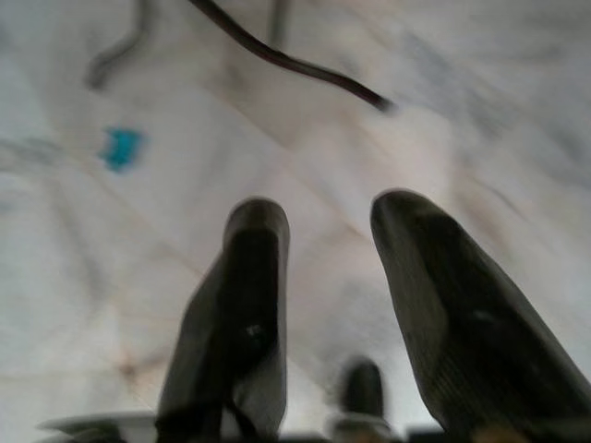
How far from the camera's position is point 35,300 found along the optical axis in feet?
2.570

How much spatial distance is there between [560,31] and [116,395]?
116.2 cm

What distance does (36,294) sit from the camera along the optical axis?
0.785 meters

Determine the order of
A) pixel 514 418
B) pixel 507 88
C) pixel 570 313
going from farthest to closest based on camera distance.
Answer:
pixel 507 88
pixel 570 313
pixel 514 418

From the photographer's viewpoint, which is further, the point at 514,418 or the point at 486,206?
the point at 486,206

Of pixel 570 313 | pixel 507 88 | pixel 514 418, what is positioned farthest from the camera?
pixel 507 88

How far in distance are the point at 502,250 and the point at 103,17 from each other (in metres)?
0.987

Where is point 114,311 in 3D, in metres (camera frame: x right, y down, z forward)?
(-0.362, 0.186, 0.736)

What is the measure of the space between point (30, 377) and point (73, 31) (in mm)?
773

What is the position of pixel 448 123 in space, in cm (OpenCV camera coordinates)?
(28.9, -18.0, 70.7)

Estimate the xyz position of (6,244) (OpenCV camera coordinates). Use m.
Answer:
(-0.640, 0.058, 0.817)

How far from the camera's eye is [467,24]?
2.576 ft

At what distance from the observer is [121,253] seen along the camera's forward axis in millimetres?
761

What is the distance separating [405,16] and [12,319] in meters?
1.055

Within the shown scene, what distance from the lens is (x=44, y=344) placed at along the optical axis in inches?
29.92

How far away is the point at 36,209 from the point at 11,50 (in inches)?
16.43

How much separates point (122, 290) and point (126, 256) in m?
0.068

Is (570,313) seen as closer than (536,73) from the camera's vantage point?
Yes

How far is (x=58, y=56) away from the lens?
87.3cm

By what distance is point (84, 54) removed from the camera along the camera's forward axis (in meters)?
0.860

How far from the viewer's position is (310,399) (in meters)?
0.615

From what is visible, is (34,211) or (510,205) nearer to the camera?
(510,205)

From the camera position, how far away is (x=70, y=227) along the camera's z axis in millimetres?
793
